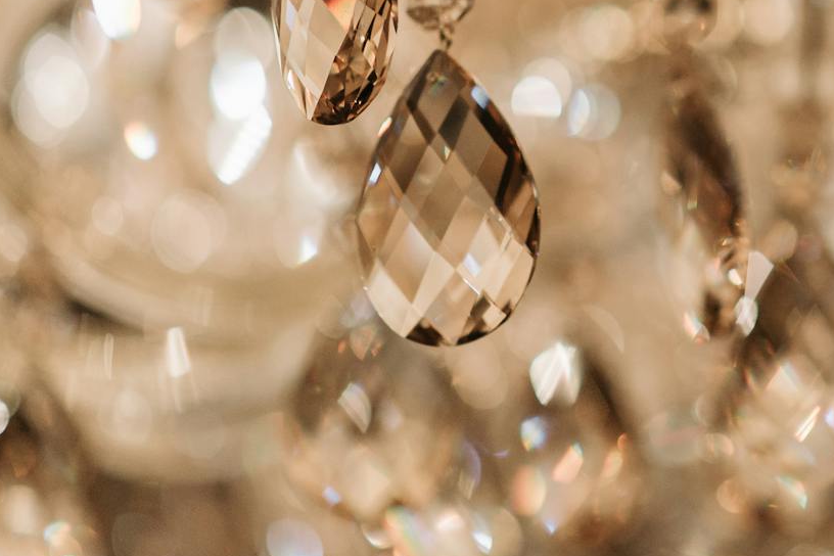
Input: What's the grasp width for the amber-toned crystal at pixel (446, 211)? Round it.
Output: 4 cm.
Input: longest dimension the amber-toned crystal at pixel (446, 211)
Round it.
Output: 6 cm.
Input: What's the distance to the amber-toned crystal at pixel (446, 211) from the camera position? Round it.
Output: 60 cm.
